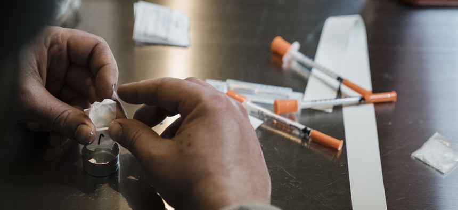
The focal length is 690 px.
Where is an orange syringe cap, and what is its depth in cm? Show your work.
Position in the image: (381, 97)
Endpoints: (364, 99), (397, 95)
Span in the image = sqrt((397 - 364)^2 + (99 - 95)^2) = 33 px
Physical span: about 3.3 cm
Depth = focal length * physical span / span in the image = 690 * 3.3 / 33 = 69.0 cm
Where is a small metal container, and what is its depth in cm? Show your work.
Position in the image: (100, 160)
Endpoints: (82, 162), (119, 159)
Span in the image = sqrt((119 - 82)^2 + (162 - 159)^2) = 37 px
Physical span: about 3.0 cm
Depth = focal length * physical span / span in the image = 690 * 3.0 / 37 = 55.9 cm
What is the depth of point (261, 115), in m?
0.652
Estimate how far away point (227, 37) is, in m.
0.757
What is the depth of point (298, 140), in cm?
62.7
